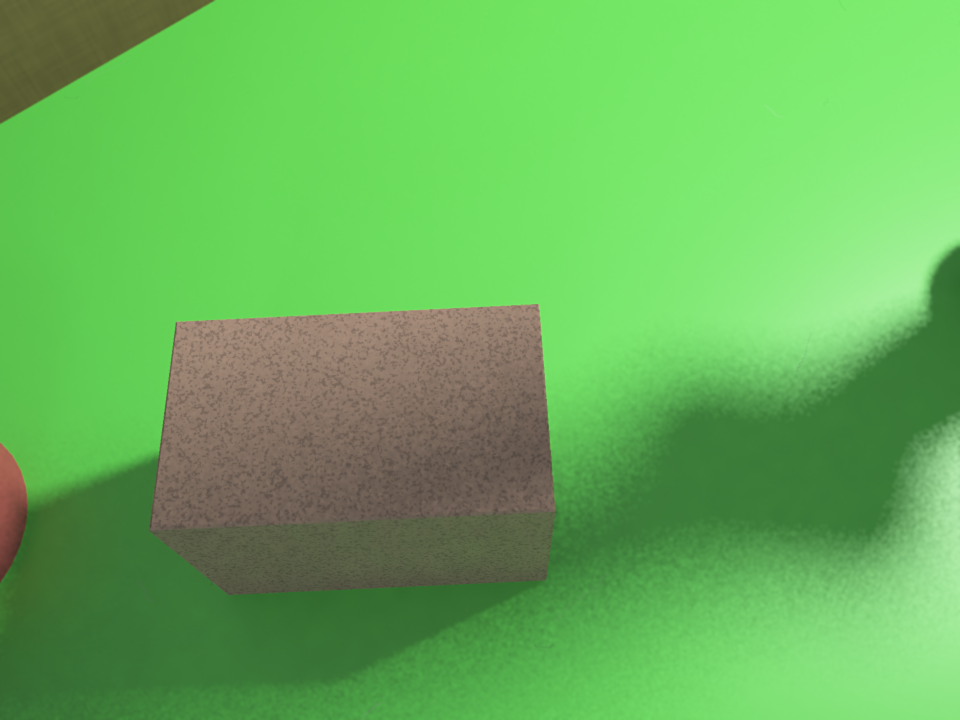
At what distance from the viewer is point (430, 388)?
0.926 feet

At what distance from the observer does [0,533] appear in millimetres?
338

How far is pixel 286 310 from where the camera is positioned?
1.296 ft

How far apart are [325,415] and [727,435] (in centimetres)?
16.8

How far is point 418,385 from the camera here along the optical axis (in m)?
0.283

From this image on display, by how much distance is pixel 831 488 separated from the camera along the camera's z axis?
352 millimetres

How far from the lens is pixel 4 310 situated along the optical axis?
0.400 meters

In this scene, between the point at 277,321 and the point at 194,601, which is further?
the point at 194,601

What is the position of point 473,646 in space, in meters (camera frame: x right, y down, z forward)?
(-0.002, 0.103, 0.329)

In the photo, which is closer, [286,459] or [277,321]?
[286,459]

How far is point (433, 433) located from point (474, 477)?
0.019m

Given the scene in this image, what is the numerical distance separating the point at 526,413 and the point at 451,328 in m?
0.038

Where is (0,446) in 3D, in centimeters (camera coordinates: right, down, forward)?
(-18.8, 3.4, 36.0)

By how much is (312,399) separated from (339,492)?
3.2 cm

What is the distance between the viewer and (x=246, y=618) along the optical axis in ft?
1.103

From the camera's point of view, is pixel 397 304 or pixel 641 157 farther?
pixel 641 157

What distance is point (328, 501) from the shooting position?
0.875 ft
